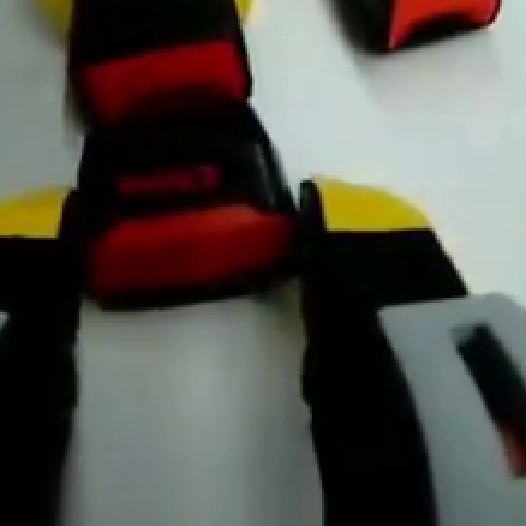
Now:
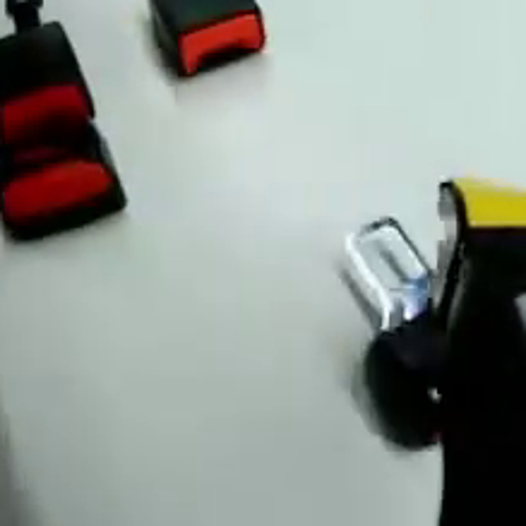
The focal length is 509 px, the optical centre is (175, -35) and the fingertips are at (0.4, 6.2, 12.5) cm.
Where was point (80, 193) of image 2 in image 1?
[240, 252]
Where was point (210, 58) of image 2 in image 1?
[422, 28]
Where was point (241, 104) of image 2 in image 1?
[463, 102]
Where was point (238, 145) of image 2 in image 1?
[468, 167]
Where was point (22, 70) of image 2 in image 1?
[146, 15]
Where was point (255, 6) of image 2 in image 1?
out of view
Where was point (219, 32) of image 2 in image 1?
out of view
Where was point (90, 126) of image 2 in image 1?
[248, 110]
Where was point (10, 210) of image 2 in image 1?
[129, 258]
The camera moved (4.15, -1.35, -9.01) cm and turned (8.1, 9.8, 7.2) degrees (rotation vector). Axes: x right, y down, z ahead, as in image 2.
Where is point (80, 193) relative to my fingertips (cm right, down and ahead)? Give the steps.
Match in image 1: (240, 252)
Lens distortion: noticeable, but triangulation still works here
With the camera's turn undone = (240, 252) rotated by (-8.1, -9.8, -7.2) degrees = (198, 345)
Disparity in y = 345 - 193 = 152 px
Pixels from centre = 345 - (-35) = 380 px
Depth = (focal length × move down - pixels from centre × move ahead) / disparity = (509 × (-1.35) - 380 × (-9.01)) / 152 = (-687.15 - (-3423.8)) / 152 = 2736.65 / 152 = 18.0 cm
Right of the camera ≈ -3.7 cm
Down from the camera ≈ 8.8 cm
From the fingertips = (right, down, depth) - fingertips = (-3.7, 8.8, 18.0) - (0.4, 6.2, 12.5) = (-4.1, 2.6, 5.5) cm
Between the fingers? no
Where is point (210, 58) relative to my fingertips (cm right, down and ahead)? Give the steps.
Match in image 1: (422, 28)
Lens distortion: too large to triangulate
Estimated depth ≈ 25.4 cm
Right of the camera = (x - centre x) × depth / focal length = (210 - 175) × 25.4 / 509 = 1.7 cm
Down from the camera = (y - centre y) × depth / focal length = (58 - (-35)) × 25.4 / 509 = 4.6 cm
From the fingertips = (right, down, depth) - fingertips = (1.7, 4.6, 25.4) - (0.4, 6.2, 12.5) = (1.3, -1.6, 12.9) cm
Between the fingers? no
